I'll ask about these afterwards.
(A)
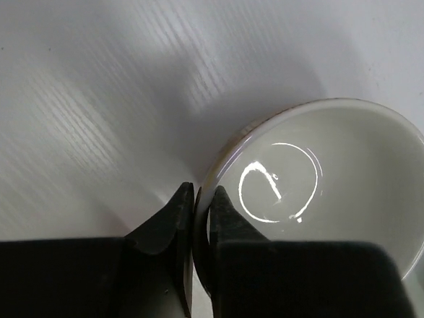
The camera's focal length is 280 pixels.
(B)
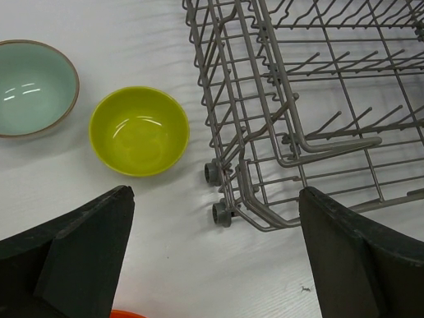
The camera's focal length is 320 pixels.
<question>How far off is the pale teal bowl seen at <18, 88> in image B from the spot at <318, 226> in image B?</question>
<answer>Measured in 3D, the distance from the spot at <318, 226> in image B to the pale teal bowl seen at <18, 88> in image B is 397 millimeters.</answer>
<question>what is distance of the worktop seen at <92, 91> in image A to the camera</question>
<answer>From where the picture was taken, the worktop seen at <92, 91> in image A is about 147 millimeters away.</answer>
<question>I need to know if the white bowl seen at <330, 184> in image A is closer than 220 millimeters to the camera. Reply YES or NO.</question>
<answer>YES.</answer>
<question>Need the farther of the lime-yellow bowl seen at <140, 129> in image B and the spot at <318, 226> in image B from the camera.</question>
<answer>Out of the lime-yellow bowl seen at <140, 129> in image B and the spot at <318, 226> in image B, the one further from the camera is the lime-yellow bowl seen at <140, 129> in image B.</answer>
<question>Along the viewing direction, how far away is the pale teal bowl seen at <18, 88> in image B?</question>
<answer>From where the picture was taken, the pale teal bowl seen at <18, 88> in image B is about 390 millimeters away.</answer>
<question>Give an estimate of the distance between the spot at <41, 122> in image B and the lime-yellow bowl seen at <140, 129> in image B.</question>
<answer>The vector from the spot at <41, 122> in image B to the lime-yellow bowl seen at <140, 129> in image B has a length of 114 millimeters.</answer>
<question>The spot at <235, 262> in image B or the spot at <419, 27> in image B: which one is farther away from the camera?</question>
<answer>Comparing how far the spot at <235, 262> in image B and the spot at <419, 27> in image B are from the camera, the farther is the spot at <419, 27> in image B.</answer>
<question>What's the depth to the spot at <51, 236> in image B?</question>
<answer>The camera's distance to the spot at <51, 236> in image B comes out to 88 millimeters.</answer>
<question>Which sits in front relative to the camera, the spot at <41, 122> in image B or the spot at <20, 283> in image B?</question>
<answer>In the comparison between the spot at <41, 122> in image B and the spot at <20, 283> in image B, the closer to the camera is the spot at <20, 283> in image B.</answer>
